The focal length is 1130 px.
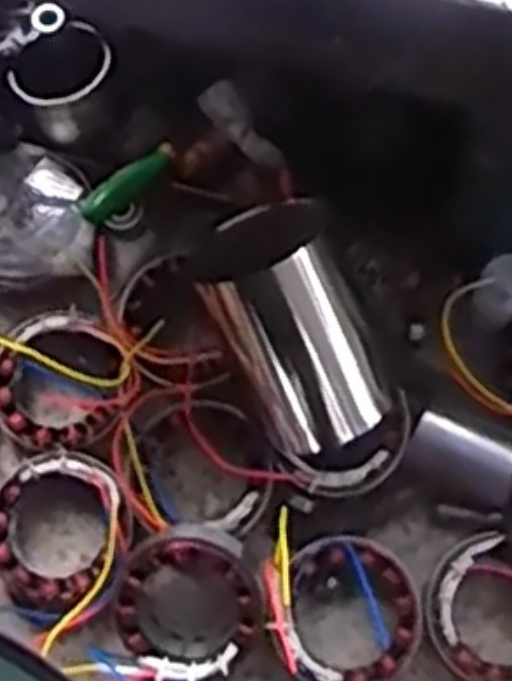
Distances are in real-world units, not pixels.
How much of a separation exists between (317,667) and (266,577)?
0.257 ft

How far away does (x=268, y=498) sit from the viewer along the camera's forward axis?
3.011 feet

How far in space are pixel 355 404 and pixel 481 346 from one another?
0.493 feet

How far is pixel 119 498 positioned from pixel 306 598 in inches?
6.69

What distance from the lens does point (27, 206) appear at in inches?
38.29

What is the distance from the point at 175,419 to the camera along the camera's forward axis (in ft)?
3.068

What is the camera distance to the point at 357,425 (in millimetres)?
879

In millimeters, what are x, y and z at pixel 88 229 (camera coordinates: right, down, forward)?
(-145, -96, 974)

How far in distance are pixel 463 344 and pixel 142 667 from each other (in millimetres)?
368

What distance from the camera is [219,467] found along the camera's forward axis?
934 millimetres

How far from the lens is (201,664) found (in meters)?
0.886

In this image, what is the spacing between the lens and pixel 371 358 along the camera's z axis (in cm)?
91.2

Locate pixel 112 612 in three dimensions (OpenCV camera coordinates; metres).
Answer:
(-0.112, 0.211, 0.906)

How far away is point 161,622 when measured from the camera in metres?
0.932

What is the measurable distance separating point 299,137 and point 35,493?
0.401 metres

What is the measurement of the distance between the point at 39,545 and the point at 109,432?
11.3 cm

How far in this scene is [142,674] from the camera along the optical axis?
34.58 inches

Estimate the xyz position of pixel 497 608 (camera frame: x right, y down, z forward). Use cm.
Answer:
(19.4, 21.4, 92.5)
